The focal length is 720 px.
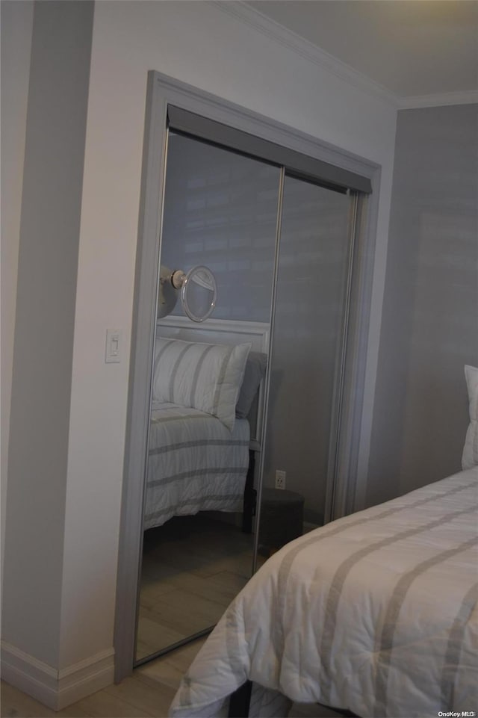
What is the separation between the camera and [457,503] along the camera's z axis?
2.45 meters

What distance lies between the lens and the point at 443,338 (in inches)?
147

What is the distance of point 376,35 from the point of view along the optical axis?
2.99m

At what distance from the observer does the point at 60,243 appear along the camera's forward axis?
2.30 m

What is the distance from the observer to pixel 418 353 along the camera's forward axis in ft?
12.5

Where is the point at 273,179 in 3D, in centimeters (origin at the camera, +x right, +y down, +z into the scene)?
(15, -77, 307)

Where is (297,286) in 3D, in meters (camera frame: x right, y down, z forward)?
(0.27, -0.34, 3.34)

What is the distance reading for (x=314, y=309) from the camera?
349 cm

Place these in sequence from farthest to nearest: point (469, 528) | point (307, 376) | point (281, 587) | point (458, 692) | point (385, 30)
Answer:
point (307, 376) > point (385, 30) > point (469, 528) > point (281, 587) > point (458, 692)

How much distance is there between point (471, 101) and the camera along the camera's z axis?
3635 millimetres

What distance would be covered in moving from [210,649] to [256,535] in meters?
1.30

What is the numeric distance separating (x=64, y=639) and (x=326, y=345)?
6.30 feet

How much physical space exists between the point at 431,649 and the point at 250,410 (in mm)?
1600

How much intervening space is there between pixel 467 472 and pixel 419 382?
2.74 ft

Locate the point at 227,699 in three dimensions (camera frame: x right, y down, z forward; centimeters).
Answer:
(-3, 91, 191)

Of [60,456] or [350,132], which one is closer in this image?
[60,456]

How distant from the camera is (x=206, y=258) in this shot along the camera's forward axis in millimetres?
2771

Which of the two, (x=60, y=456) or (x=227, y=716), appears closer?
(x=227, y=716)

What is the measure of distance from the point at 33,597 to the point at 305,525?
160 cm

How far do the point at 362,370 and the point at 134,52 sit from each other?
2.07 metres

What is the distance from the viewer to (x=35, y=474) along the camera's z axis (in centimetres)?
238

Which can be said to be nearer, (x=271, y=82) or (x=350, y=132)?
(x=271, y=82)

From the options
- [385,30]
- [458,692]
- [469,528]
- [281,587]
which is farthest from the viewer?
[385,30]
